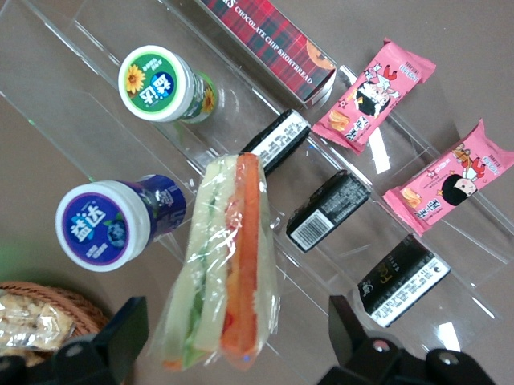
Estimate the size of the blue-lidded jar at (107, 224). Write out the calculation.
Physical size ≈ 9.3 cm
Edges: (57, 237), (185, 205)
Apparent size = sqrt((185 - 57)^2 + (237 - 205)^2) = 132 px
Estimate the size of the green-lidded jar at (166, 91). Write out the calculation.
Physical size ≈ 8.6 cm
Edges: (123, 61), (204, 118)
Apparent size = sqrt((204 - 123)^2 + (118 - 61)^2) = 99 px
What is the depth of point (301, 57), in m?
0.27
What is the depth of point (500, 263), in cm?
37.1
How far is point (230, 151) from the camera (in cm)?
39.5
